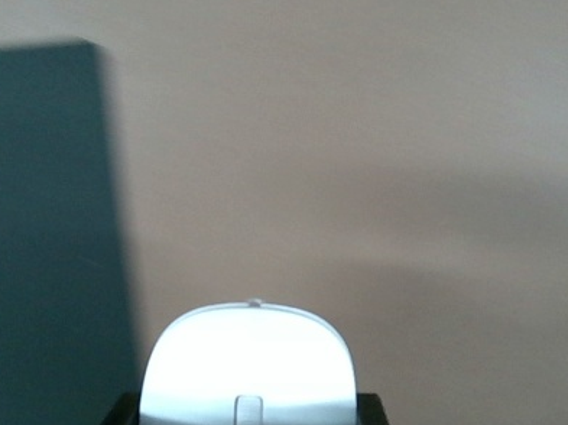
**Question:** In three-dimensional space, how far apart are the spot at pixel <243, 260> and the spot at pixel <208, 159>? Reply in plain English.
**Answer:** It's about 2.1 in.

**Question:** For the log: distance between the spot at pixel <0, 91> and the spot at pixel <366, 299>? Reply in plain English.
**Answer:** About 8.0 in apart.

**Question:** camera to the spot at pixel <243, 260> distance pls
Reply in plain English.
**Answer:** 11.0 in.

